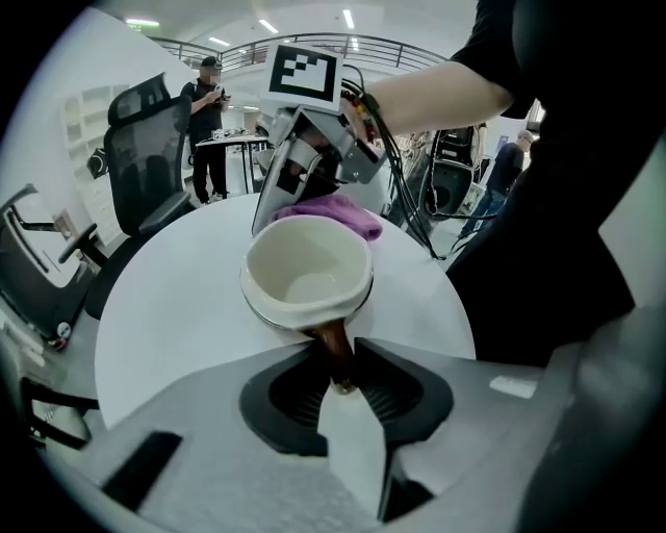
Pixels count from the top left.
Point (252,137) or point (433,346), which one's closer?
point (433,346)
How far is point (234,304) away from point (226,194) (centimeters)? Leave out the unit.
204.5
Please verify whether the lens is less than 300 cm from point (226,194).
yes
